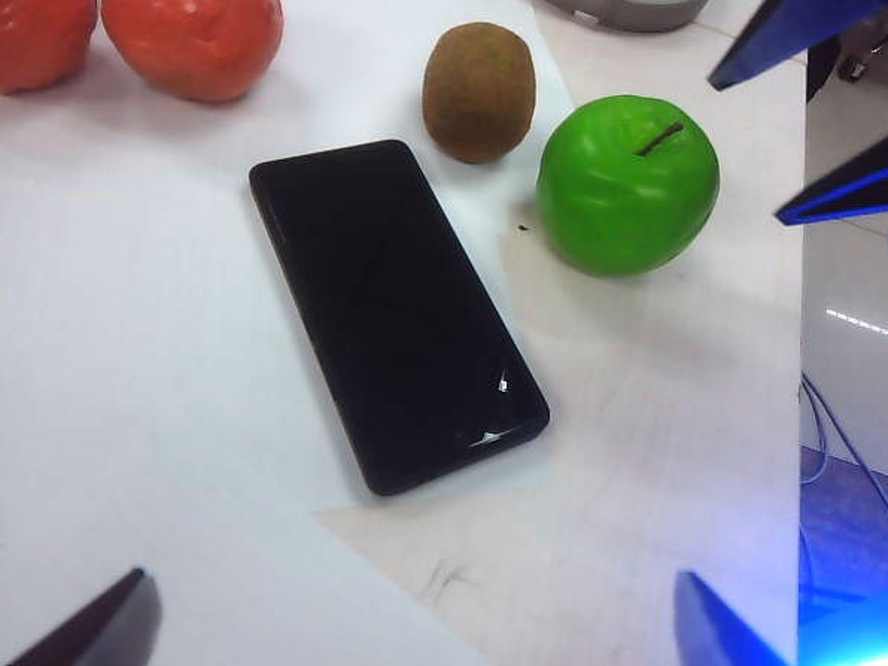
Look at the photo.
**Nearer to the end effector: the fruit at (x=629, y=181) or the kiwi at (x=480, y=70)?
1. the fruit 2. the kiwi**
1

